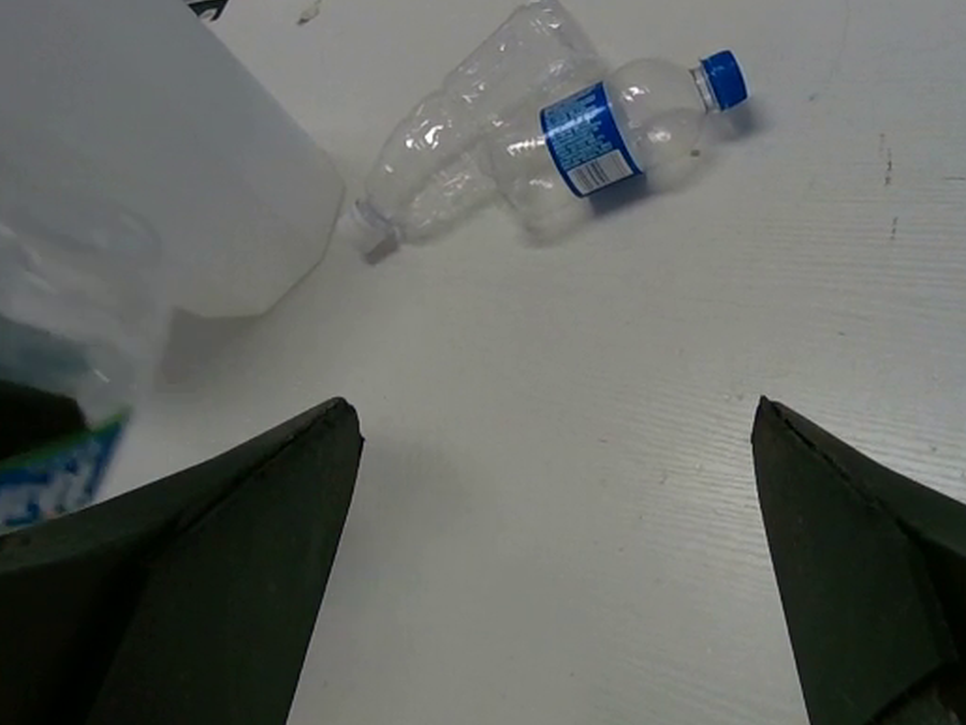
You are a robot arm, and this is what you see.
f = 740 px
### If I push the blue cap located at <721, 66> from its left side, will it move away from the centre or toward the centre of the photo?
Away from the centre.

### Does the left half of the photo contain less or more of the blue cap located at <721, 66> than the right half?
Less.

